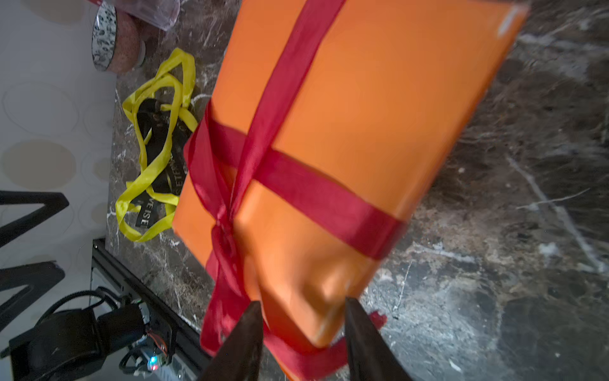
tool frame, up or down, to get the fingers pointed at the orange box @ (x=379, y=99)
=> up
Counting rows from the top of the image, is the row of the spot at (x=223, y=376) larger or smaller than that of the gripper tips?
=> larger
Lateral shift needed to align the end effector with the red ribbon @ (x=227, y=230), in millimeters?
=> left: 46 millimeters
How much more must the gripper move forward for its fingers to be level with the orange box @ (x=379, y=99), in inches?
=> 1.3 inches
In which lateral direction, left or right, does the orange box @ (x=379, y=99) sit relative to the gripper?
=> right
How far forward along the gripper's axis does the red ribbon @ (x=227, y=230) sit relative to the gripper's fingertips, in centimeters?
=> 3.9 centimeters
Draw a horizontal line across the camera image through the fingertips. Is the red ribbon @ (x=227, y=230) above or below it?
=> above
